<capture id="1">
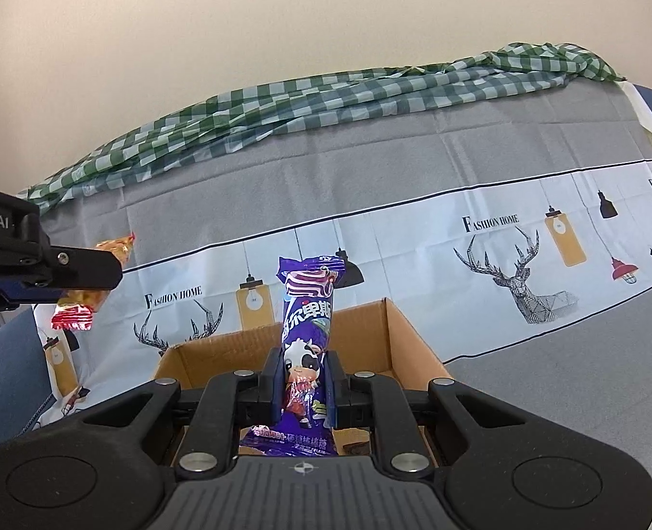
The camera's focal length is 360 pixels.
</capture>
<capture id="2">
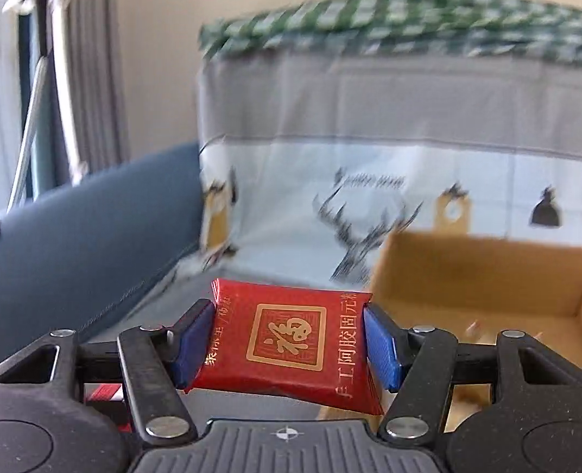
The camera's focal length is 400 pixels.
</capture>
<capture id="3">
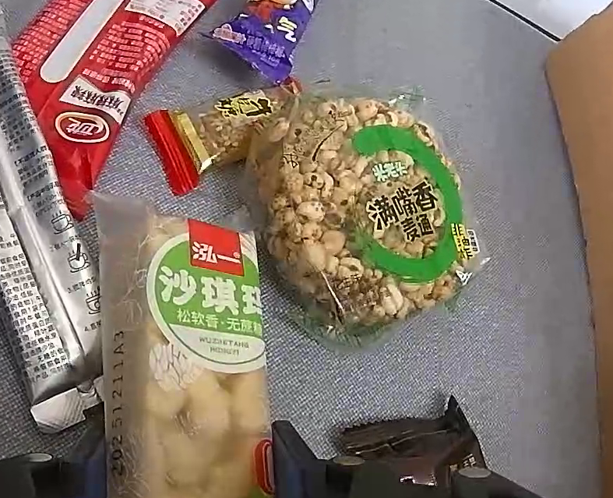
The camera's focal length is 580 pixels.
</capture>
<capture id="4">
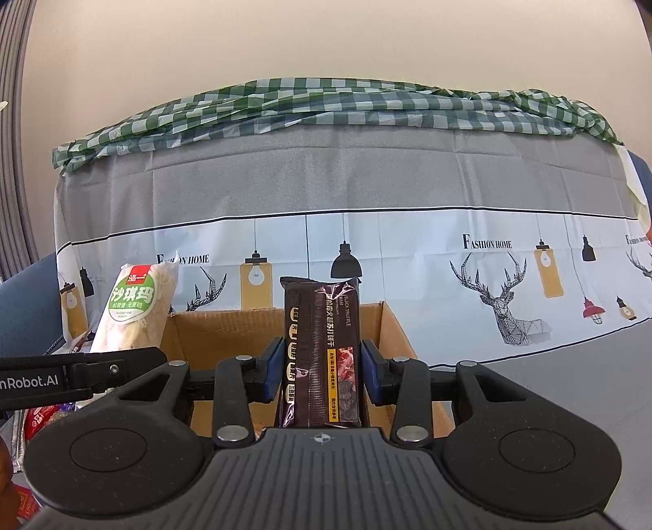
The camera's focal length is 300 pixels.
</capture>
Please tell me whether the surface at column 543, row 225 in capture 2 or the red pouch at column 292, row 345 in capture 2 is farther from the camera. surface at column 543, row 225 in capture 2
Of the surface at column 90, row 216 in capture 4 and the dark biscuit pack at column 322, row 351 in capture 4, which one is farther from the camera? surface at column 90, row 216 in capture 4
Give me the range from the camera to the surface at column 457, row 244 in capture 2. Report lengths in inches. 18.1
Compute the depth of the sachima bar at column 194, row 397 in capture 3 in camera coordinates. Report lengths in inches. 5.1
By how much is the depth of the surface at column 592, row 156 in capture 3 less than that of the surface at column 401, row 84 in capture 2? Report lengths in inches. 14.6
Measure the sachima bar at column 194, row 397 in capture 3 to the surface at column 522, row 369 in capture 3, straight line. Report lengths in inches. 6.3
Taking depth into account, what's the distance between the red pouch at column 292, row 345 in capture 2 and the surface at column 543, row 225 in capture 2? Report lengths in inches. 25.0
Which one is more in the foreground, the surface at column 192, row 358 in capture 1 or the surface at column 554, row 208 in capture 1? surface at column 192, row 358 in capture 1
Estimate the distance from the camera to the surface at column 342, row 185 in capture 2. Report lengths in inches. 28.1
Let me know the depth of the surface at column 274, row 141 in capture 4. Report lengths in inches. 21.3
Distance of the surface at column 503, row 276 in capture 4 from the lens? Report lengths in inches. 21.2
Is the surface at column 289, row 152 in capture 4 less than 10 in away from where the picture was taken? No
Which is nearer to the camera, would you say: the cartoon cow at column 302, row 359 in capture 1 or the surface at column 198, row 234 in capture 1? cartoon cow at column 302, row 359 in capture 1
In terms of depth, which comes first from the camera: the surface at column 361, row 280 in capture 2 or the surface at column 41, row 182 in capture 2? surface at column 361, row 280 in capture 2
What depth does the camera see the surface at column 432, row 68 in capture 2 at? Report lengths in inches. 25.1
